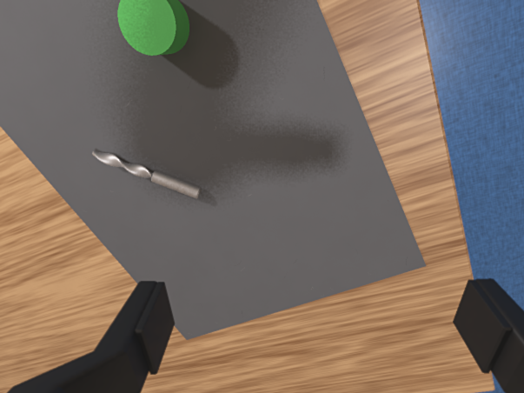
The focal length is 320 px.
the drill bit at (147,174) fingertip range	19.7cm
lens-to-cylinder at (154,25) distance	18.9cm
Up or down in image to aim the fingers at the cylinder at (154,25)	up
finger-to-spot at pixel (238,249) gap	18.8cm
pre-approach fingertip alignment for the spot at pixel (337,329)	4.7cm right, 18.4cm down
the spot at pixel (337,329) along-axis offset from fingertips	14.2cm
